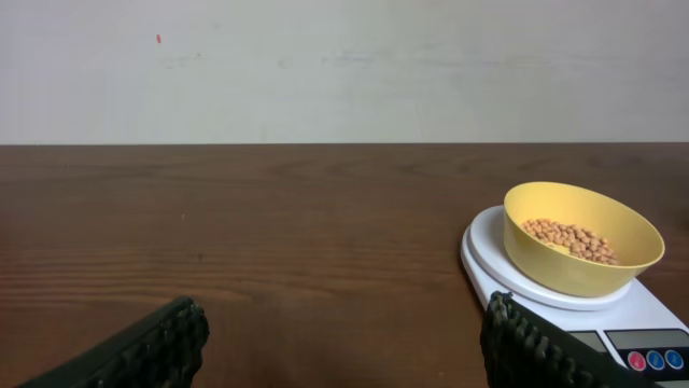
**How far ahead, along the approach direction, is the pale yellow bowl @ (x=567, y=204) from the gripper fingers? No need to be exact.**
23 cm

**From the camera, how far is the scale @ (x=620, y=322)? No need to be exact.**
28 cm

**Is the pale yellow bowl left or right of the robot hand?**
Right

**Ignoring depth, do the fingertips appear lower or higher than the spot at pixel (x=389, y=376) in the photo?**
Higher

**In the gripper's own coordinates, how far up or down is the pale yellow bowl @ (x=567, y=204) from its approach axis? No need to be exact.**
Down: 9 cm

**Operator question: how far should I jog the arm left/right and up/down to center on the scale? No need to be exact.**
Right: 22 cm and down: 14 cm

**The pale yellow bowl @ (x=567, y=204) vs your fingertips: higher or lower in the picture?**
Higher

